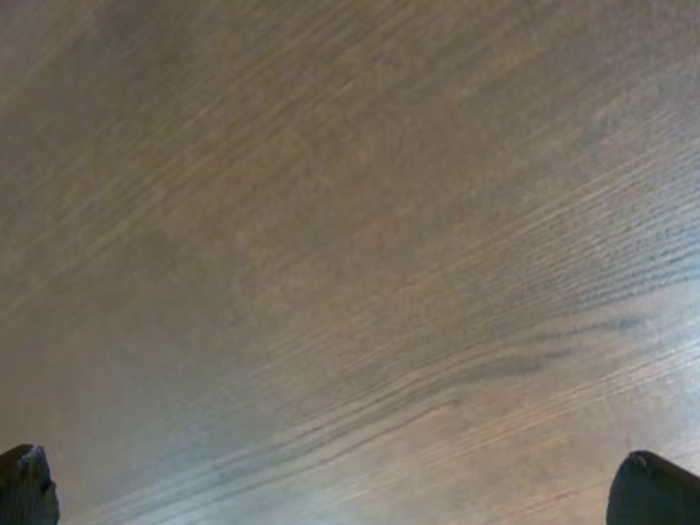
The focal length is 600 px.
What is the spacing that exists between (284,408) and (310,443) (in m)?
0.026

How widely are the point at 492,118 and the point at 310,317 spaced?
14.0 centimetres

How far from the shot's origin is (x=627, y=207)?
0.902ft

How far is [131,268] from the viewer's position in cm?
34.6

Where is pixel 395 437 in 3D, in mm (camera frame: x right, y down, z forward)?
(25, 98, 338)

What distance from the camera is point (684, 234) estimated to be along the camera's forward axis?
0.273 m

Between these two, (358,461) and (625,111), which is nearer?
(625,111)

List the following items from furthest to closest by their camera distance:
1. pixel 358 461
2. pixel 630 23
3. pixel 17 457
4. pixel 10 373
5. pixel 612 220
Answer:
pixel 10 373 > pixel 358 461 > pixel 612 220 > pixel 630 23 > pixel 17 457

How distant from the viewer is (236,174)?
314mm

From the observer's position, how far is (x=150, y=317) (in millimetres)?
353

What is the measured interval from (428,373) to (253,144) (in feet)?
0.497

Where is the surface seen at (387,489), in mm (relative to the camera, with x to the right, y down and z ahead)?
(22, 132, 348)

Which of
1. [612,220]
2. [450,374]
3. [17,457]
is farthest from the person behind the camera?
[450,374]

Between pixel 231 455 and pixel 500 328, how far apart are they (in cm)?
18.4

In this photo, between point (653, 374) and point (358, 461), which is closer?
point (653, 374)

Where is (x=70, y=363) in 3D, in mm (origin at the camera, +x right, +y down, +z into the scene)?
(-179, 65, 378)

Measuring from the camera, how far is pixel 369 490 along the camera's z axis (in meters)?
0.352

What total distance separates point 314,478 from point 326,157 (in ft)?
0.629

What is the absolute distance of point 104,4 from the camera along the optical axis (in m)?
0.304

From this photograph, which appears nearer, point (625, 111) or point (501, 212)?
point (625, 111)

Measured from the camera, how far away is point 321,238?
1.028 feet

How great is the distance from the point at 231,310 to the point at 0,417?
205 mm

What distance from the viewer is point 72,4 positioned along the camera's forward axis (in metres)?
0.308
